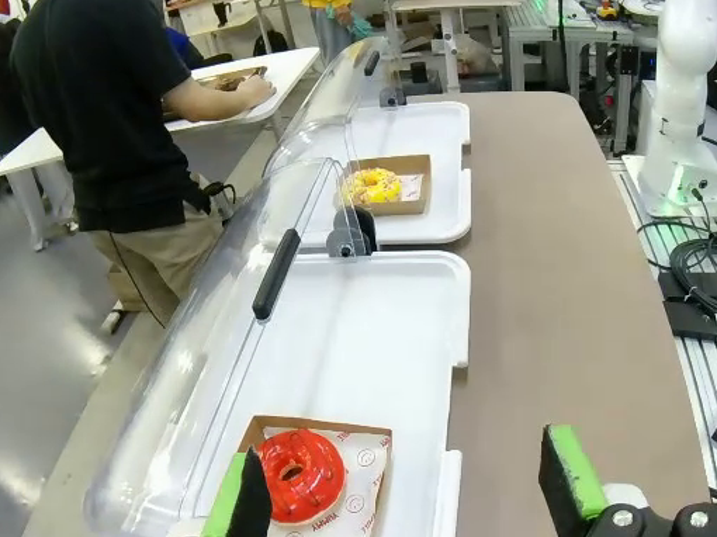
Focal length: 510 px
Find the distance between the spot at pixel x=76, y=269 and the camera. 2.445 m.
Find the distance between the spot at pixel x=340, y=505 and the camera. 0.420 m.
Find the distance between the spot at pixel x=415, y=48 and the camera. 3.902 m.
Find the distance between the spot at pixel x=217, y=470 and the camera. 0.452 m.
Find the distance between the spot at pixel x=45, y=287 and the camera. 2.371 m.
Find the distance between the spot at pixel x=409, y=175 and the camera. 0.824 m.
